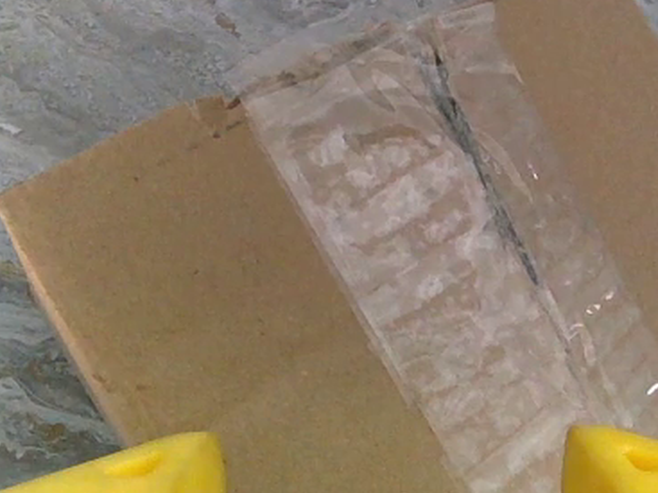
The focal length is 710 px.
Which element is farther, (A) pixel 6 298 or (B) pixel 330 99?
(A) pixel 6 298

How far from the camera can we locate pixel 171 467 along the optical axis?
0.268ft

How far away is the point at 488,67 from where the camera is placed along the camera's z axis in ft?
0.408

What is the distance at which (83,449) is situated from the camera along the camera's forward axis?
0.251 meters

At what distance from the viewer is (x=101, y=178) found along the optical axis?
0.102m

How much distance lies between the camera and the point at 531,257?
4.89 inches

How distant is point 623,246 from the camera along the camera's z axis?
0.133 metres

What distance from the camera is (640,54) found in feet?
0.463

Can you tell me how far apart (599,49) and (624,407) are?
0.070m

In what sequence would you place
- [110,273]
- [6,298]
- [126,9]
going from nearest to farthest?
1. [110,273]
2. [6,298]
3. [126,9]

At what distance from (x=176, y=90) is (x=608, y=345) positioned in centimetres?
20.3

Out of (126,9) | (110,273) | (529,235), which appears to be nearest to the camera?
(110,273)

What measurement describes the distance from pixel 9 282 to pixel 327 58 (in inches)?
7.11

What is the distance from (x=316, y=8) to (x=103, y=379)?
0.781 feet

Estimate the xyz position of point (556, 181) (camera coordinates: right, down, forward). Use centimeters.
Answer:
(4.3, -1.2, 12.8)

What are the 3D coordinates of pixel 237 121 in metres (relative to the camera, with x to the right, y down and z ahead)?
(-0.014, -0.019, 0.107)

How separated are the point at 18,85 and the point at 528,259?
209mm

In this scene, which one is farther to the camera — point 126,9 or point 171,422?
point 126,9

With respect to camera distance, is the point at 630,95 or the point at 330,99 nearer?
the point at 330,99

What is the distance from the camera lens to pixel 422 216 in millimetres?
116

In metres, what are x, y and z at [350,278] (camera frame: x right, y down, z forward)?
(0.004, 0.005, 0.111)

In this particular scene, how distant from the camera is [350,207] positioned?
11.2 centimetres

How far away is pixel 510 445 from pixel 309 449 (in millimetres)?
35
